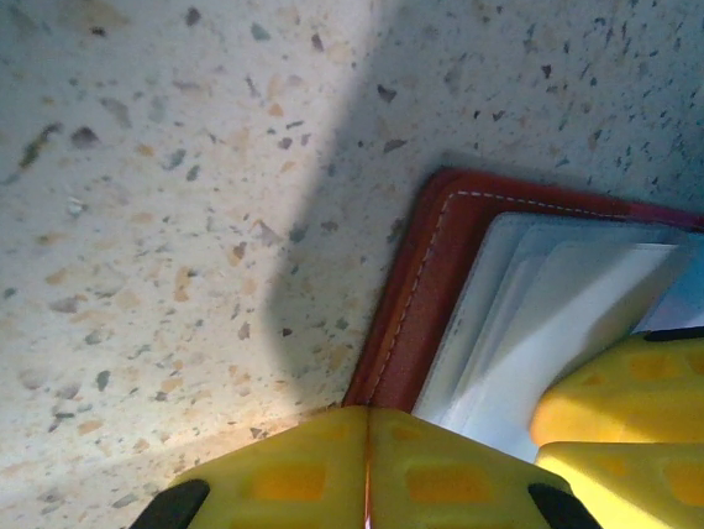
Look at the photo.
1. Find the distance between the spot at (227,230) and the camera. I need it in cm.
6.1 cm
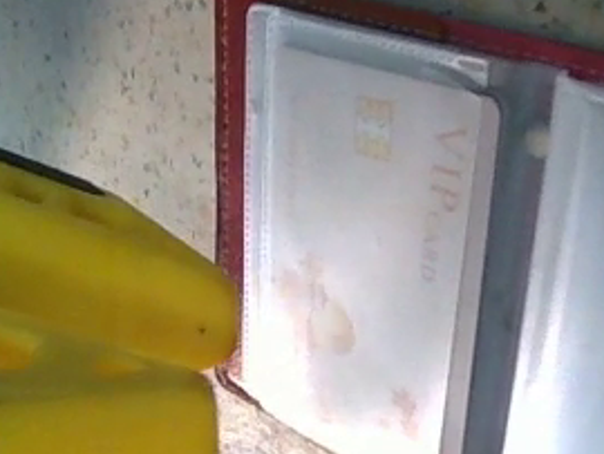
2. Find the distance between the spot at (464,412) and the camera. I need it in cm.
16.5 cm
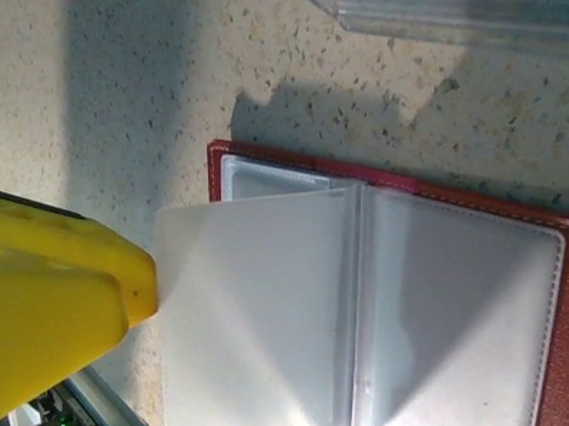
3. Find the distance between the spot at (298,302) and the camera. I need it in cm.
16.3 cm
